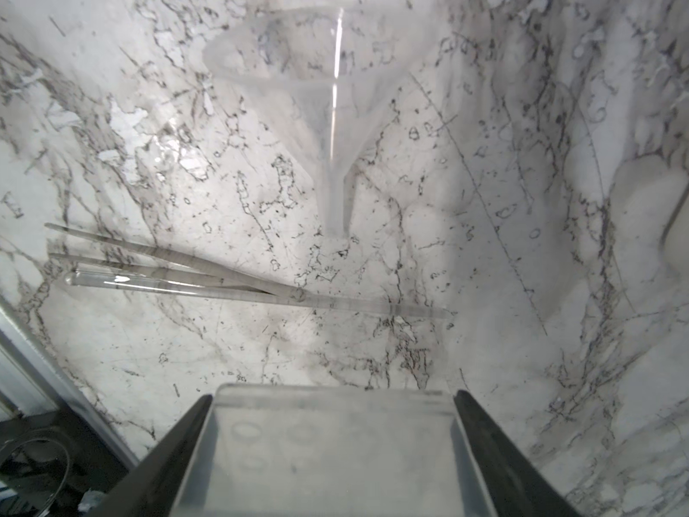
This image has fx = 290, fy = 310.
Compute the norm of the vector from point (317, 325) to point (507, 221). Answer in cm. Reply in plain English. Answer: I get 11 cm.
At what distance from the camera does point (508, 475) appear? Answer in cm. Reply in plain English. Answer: About 7 cm.
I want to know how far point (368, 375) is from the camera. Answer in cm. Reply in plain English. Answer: Estimated at 19 cm.
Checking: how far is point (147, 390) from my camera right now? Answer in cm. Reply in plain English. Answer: Around 18 cm.
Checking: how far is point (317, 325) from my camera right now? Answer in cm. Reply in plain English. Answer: Somewhere near 17 cm.
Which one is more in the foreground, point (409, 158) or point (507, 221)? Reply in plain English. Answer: It's point (409, 158).
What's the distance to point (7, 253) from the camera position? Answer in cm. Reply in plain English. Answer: The depth is 12 cm.
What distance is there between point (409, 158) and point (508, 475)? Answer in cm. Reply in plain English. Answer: 11 cm
